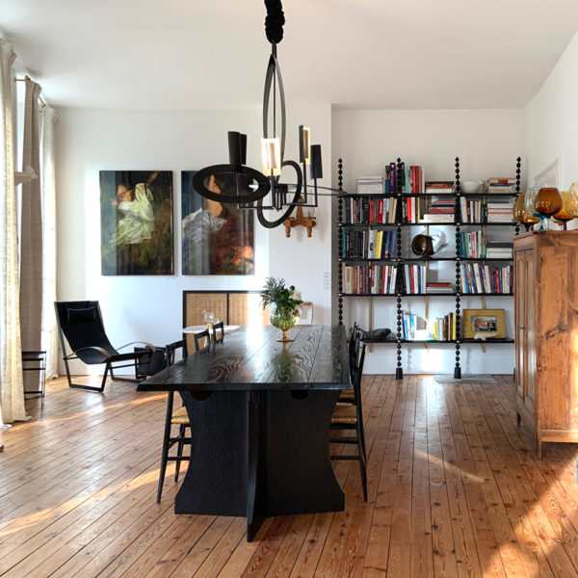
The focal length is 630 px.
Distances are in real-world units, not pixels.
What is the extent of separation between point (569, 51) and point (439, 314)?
3.22m

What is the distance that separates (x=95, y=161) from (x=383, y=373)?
4262 mm

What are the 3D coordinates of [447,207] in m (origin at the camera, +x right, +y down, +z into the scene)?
(1.80, -0.92, 7.15)

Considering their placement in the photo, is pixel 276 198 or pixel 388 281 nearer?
pixel 276 198

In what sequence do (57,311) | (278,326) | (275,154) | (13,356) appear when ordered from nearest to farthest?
1. (275,154)
2. (278,326)
3. (13,356)
4. (57,311)

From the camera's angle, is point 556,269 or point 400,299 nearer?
point 556,269

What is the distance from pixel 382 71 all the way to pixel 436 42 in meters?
0.82

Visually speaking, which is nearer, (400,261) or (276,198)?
(276,198)

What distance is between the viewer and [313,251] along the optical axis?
285 inches

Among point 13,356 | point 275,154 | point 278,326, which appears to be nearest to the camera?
point 275,154

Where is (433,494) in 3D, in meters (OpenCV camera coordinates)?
(0.80, 1.15, 3.52)

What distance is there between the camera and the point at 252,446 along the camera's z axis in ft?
9.77

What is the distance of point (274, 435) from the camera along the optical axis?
3.18 m

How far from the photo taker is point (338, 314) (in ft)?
24.5

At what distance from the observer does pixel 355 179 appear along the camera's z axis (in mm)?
7531

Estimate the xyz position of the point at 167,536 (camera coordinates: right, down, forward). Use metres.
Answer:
(-0.57, 1.16, 2.97)

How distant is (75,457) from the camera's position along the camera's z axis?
4234 mm

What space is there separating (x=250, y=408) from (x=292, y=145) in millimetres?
4780

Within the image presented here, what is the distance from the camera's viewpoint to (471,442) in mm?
4566

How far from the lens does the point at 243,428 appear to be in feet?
10.4

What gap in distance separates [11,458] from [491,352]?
5356mm

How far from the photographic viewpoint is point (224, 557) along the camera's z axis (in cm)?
275

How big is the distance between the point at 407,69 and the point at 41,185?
164 inches
